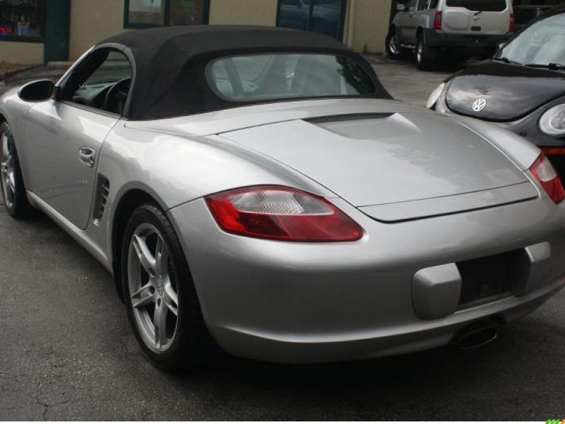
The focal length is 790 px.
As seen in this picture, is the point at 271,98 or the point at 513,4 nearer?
the point at 271,98

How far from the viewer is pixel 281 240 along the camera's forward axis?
266cm

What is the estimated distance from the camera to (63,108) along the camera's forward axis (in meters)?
4.38

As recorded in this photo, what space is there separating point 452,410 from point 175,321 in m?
1.15

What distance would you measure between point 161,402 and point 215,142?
3.41 ft

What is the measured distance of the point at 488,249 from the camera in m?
2.81

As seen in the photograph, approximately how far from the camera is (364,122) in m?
3.47

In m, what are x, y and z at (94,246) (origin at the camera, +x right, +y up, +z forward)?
(-0.92, -0.17, 3.83)

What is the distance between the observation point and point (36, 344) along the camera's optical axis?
348 centimetres

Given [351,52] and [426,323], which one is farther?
[351,52]

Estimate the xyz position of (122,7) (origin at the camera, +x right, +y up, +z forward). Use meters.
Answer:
(-3.45, 4.41, 16.87)

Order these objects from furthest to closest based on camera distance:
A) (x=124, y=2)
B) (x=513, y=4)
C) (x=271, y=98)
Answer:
(x=513, y=4), (x=124, y=2), (x=271, y=98)

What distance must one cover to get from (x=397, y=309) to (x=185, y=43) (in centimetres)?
190

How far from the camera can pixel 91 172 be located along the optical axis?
148 inches

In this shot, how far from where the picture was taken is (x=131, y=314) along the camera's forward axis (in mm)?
3409

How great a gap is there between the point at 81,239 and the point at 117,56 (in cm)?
101

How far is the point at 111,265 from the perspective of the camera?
3.58m

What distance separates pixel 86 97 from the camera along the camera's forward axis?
4.45 metres

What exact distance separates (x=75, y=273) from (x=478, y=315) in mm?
2438

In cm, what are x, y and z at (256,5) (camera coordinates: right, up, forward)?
(-61, 480, 1822)

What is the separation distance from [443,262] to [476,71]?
436cm

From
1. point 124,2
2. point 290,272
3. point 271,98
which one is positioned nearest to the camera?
point 290,272

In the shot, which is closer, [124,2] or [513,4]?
[124,2]
